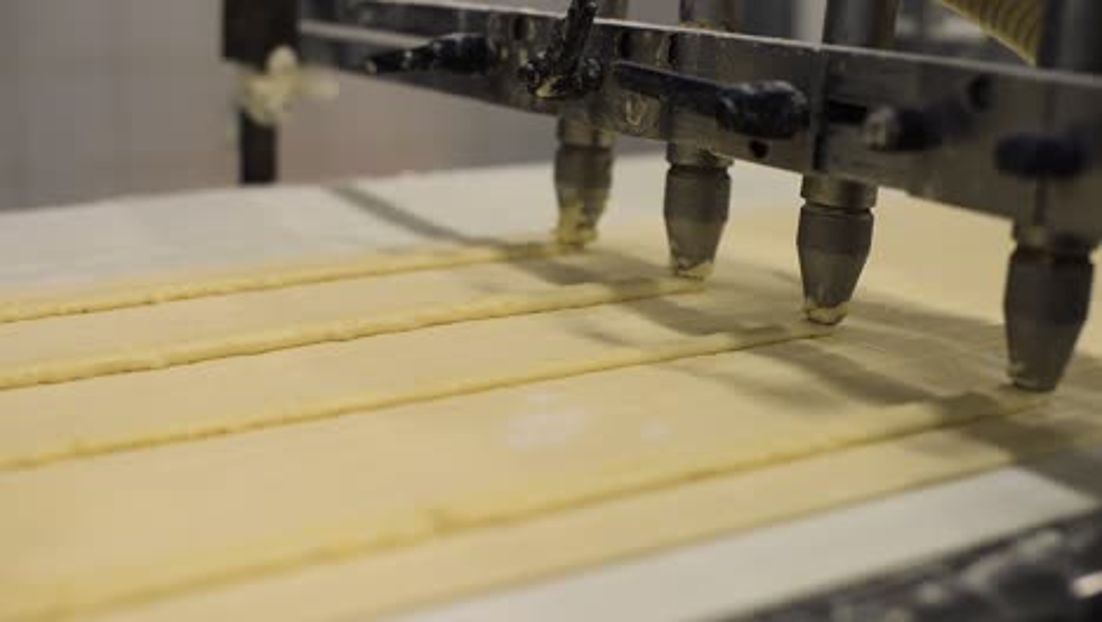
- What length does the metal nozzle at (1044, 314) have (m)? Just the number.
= 0.060
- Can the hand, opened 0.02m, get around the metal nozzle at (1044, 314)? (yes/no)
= no
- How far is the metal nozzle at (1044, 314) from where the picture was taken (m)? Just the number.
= 0.853
